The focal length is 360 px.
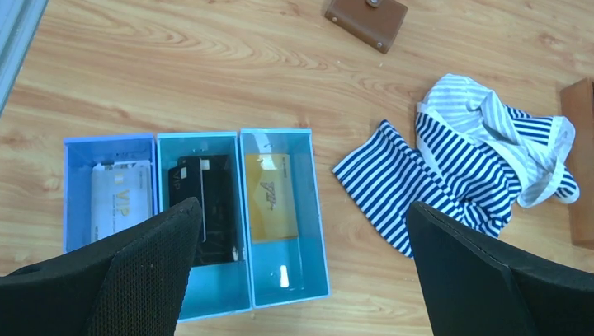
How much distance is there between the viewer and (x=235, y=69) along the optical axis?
17.75 inches

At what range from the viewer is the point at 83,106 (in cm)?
39.7

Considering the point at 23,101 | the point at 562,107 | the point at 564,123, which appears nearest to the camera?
the point at 23,101

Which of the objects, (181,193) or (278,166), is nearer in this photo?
(181,193)

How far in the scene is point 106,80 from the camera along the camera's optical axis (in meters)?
0.410

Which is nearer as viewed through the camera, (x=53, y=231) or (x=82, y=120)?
(x=53, y=231)

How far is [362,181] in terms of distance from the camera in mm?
441

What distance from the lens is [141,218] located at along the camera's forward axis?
368 millimetres

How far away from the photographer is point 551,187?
1.500 feet

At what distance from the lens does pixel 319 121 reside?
0.460 meters

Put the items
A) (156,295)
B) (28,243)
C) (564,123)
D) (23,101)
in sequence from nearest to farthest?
1. (156,295)
2. (28,243)
3. (23,101)
4. (564,123)

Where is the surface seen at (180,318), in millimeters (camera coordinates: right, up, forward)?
(-98, -127, 301)

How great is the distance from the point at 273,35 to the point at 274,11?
39 mm

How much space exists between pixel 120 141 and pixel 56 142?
109mm

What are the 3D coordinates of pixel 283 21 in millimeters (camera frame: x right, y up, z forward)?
(-18, 201, 486)

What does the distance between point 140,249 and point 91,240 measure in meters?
0.309

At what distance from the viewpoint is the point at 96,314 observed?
7.7cm

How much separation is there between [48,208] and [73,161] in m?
0.079

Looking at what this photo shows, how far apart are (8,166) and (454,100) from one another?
52.3cm

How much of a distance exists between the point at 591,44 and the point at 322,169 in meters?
0.591

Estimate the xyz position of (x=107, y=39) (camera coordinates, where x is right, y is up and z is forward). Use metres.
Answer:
(-0.225, 0.152, 0.422)

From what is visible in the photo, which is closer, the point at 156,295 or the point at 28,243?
the point at 156,295

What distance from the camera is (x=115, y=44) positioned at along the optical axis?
1.389ft
